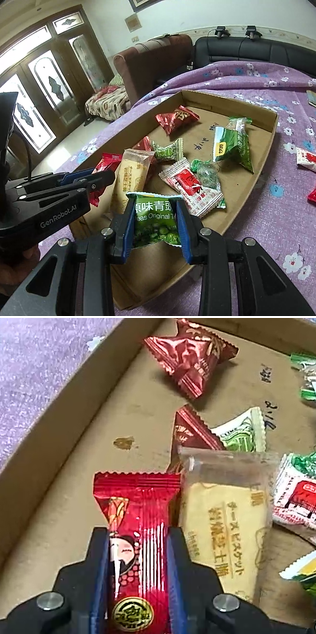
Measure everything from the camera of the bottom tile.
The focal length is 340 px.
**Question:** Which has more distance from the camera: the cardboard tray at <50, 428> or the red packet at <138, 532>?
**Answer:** cardboard tray

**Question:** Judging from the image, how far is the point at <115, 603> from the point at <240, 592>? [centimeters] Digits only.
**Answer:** 5.2

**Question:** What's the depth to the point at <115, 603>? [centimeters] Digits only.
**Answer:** 10.5

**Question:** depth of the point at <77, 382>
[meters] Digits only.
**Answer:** 0.174

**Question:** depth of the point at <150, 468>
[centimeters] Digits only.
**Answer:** 18.5

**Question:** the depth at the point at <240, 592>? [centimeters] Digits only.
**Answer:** 12.7

